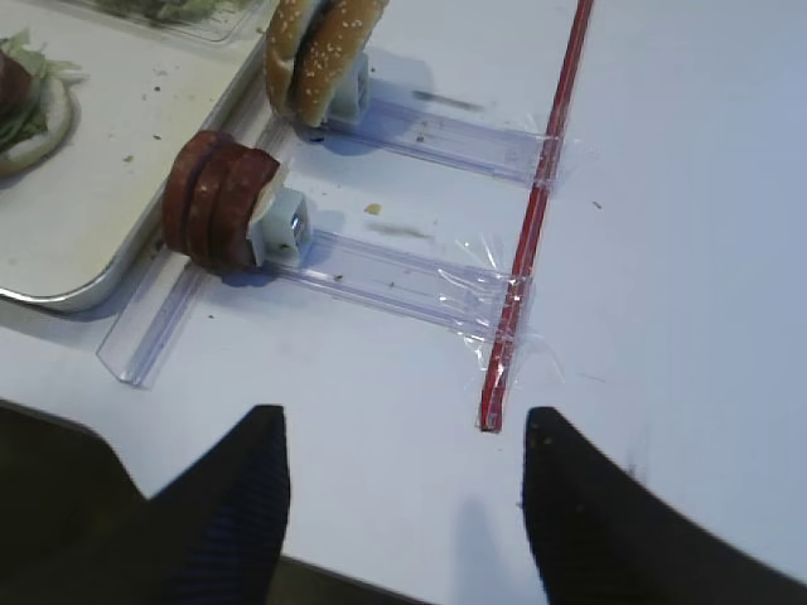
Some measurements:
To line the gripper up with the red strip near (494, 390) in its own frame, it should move 44mm right and 91mm down.
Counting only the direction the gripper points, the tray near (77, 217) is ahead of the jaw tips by 224mm.
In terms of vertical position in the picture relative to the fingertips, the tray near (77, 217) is further up.
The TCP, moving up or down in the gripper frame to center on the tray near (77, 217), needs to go 23mm down.
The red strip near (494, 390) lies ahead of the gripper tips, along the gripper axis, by 156mm.
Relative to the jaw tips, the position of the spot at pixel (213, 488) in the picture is lower.
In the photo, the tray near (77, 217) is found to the left of the gripper.
